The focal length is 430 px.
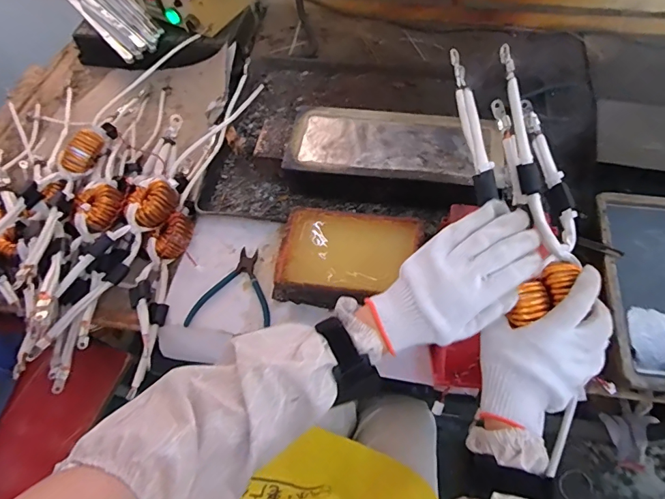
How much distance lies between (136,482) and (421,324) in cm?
24.2

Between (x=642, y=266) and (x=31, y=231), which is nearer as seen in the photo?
(x=642, y=266)

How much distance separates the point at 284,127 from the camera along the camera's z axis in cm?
74.6

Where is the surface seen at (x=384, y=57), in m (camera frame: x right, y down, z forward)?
(0.116, -0.421, 0.937)

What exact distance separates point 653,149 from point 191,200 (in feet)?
2.492

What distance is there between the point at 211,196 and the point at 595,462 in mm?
1317

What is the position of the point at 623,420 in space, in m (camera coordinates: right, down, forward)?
(0.797, 0.470, 1.117)

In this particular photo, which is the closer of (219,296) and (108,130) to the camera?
(219,296)

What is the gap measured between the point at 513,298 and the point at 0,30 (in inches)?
60.20

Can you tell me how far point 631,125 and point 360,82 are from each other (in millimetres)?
510

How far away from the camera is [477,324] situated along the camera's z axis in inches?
15.55

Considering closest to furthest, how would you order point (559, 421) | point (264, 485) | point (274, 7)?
point (559, 421) < point (264, 485) < point (274, 7)

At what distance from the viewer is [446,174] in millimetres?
633

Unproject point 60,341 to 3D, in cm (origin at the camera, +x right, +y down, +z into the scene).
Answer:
(-39.2, 13.4, 67.4)

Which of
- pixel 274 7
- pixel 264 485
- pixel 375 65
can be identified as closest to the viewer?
pixel 264 485

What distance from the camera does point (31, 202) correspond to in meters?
0.716

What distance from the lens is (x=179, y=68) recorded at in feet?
3.180

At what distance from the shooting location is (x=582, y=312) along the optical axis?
0.376m

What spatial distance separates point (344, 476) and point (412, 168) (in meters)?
0.447

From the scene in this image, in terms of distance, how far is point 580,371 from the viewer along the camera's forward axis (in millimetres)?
390

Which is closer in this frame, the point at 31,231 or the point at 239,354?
the point at 239,354

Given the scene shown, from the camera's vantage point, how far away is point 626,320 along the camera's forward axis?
0.535 meters

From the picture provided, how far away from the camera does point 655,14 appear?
2.910 feet
